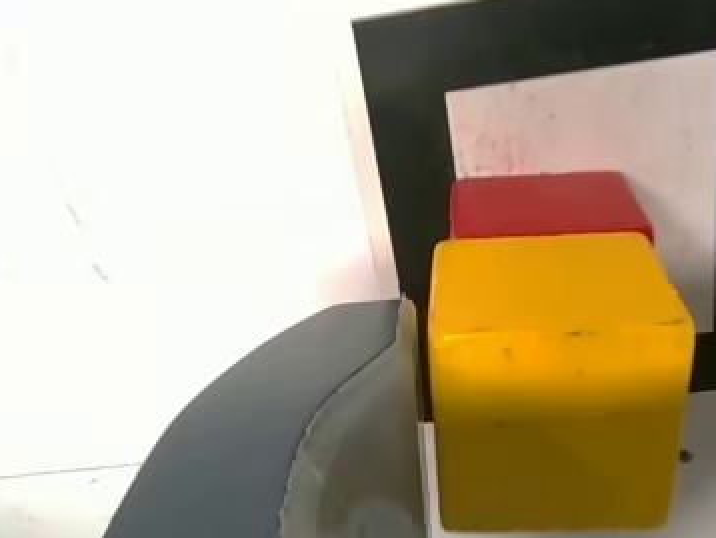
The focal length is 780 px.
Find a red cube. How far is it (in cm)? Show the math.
Pixel: (551, 209)
Edges: (450, 204), (642, 208)
Apparent size = sqrt((642 - 450)^2 + (208 - 204)^2) = 192 px
Physical size ≈ 4.0 cm
Distance from the camera = focal length * physical size / apparent size = 780 * 4.0 / 192 = 16.2 cm
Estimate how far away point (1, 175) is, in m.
0.192
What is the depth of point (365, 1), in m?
0.168
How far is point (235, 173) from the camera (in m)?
0.189
